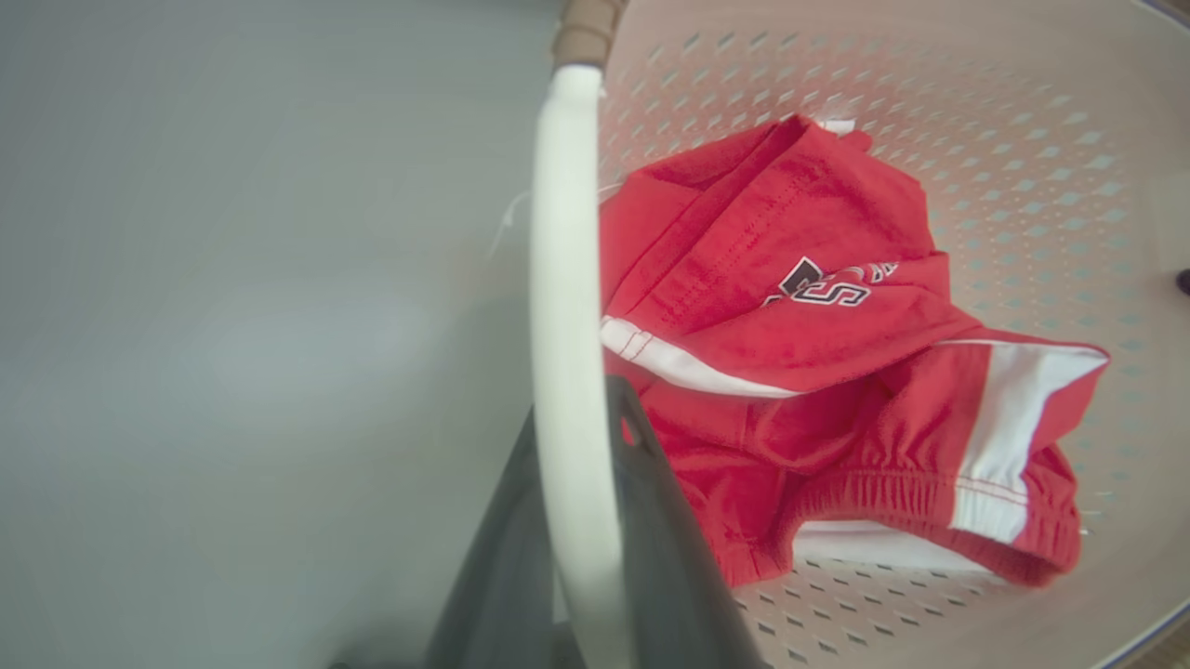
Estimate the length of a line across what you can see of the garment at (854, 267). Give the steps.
Actual span ~ 17.0 cm
Edges: (854, 131), (854, 519)
Span in pixels = 519 - 131 = 388 px
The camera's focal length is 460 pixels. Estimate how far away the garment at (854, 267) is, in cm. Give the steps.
Depth = focal length * actual span / span in pixels = 460 * 17.0 / 388 = 20.2 cm
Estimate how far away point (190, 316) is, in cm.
20.0
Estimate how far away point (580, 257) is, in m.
0.071
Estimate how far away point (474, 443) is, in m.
0.236
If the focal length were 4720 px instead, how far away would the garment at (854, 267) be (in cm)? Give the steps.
Depth = focal length * actual span / span in pixels = 4720 * 17.0 / 388 = 206.8 cm
